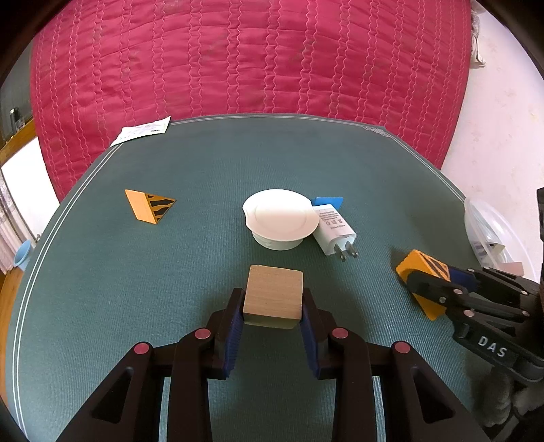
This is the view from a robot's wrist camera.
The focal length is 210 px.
[INFO] width across the pale wooden cube seen at (x=272, y=303): 0.029 m
[INFO] straight-line distance the white plug adapter seen at (x=335, y=237) to the paper slip seen at (x=159, y=126): 0.476 m
[INFO] sensor-to-pale wooden cube seen at (x=272, y=303) distance: 0.103 m
